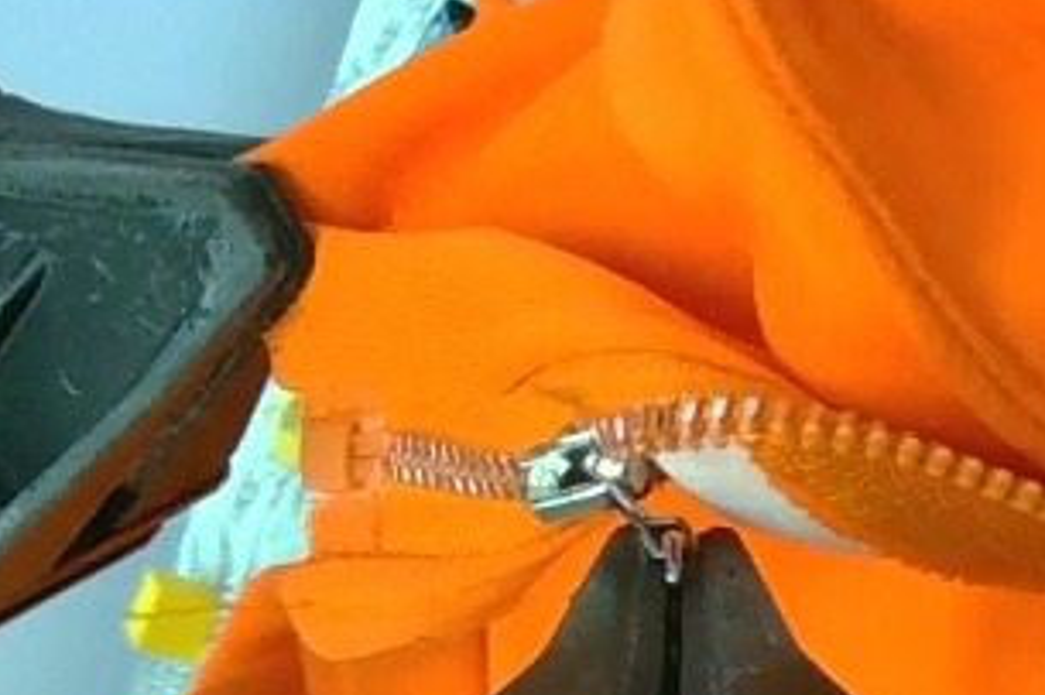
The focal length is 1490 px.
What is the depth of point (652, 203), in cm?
13.9
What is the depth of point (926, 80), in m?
0.121
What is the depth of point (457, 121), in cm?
16.5
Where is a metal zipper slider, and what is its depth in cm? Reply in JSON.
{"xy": [584, 481], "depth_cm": 14.1}
